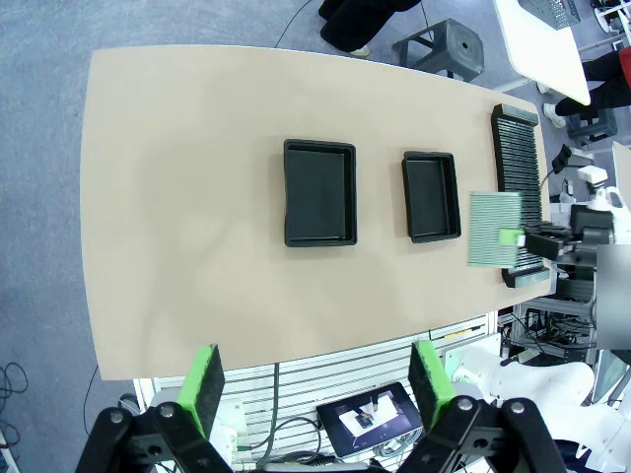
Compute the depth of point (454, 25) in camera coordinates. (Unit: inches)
54.5 in, roughly.
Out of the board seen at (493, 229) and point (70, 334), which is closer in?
The nearer one is the board seen at (493, 229).
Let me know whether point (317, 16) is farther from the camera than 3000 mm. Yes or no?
no
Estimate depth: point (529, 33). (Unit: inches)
Maybe 37.3 in.
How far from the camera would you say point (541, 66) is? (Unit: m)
Looks like 0.957 m.
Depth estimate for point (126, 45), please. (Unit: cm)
Roughly 124.7 cm.
